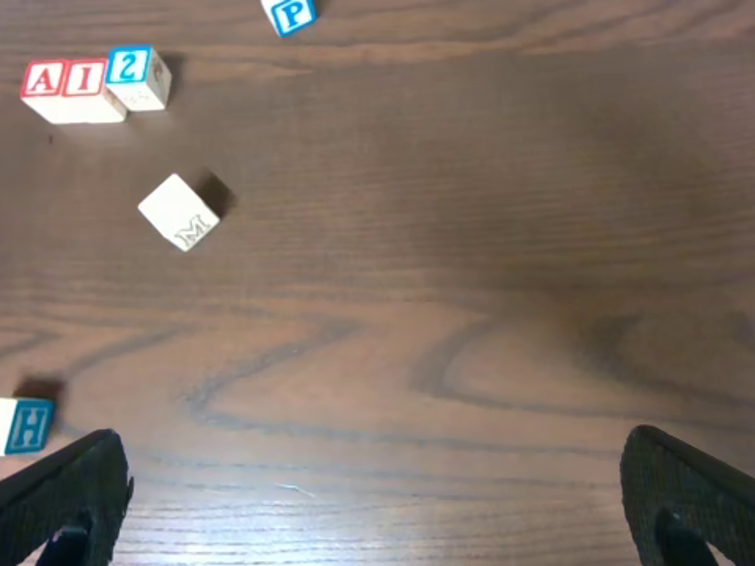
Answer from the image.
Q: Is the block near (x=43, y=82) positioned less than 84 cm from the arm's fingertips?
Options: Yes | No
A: Yes
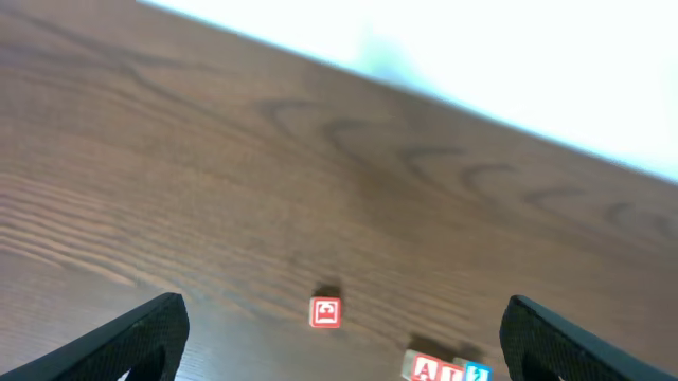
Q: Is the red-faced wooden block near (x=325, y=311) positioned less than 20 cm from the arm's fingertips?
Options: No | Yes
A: No
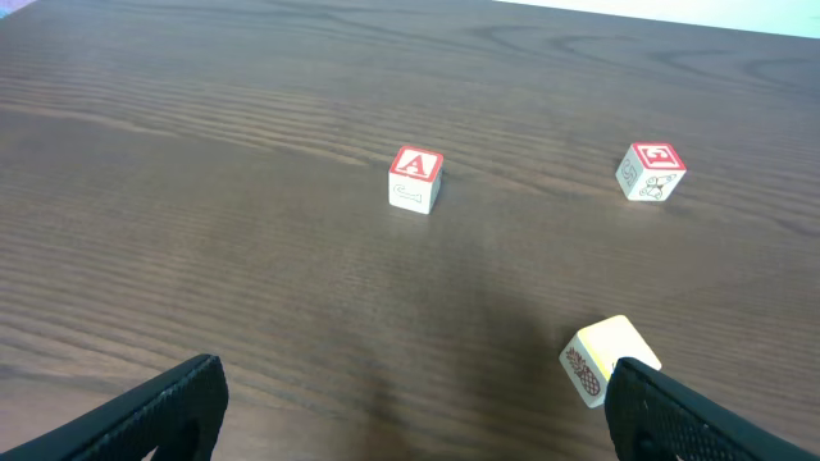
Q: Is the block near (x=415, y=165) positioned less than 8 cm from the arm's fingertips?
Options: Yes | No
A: No
